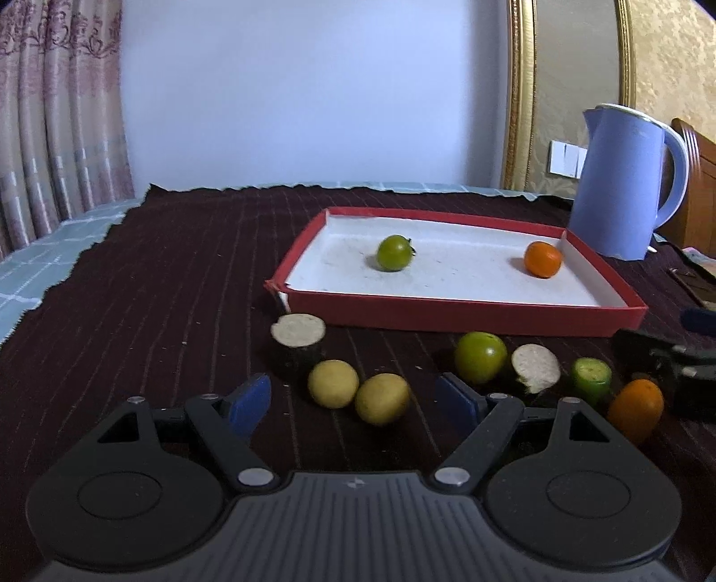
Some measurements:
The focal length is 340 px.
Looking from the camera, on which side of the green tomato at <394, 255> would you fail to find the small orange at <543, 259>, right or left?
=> Left.
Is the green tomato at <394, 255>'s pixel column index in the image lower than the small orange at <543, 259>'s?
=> Yes.
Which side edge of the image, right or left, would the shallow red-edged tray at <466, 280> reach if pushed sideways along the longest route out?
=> Left.
